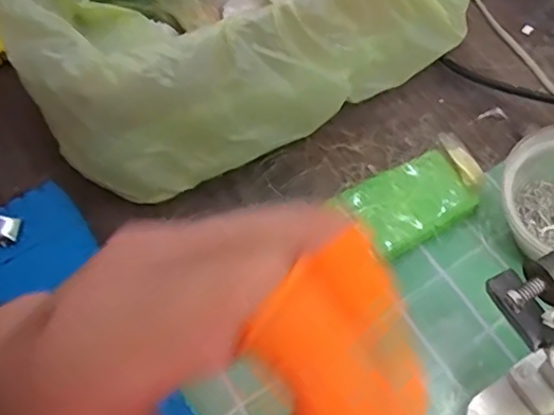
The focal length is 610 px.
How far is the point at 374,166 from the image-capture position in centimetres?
44.6

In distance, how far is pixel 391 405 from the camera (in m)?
0.13

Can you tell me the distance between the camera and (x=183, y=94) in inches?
15.52

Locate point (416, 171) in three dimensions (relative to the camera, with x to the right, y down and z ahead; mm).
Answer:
(100, -26, 421)

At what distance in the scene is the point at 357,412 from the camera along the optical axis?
131 mm

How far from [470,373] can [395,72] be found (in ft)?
0.75

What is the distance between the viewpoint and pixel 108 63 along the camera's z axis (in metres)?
0.38

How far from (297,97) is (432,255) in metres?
0.14

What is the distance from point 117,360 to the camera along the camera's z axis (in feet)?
0.45

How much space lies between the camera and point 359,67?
44.3 cm

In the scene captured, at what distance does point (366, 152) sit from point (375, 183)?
0.04 metres

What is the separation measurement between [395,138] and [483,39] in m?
0.14

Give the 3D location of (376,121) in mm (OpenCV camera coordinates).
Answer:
(78, -67, 465)

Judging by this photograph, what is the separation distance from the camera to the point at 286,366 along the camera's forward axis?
0.405ft

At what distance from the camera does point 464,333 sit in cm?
37.1

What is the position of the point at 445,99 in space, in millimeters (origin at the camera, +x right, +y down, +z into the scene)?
(135, -86, 469)
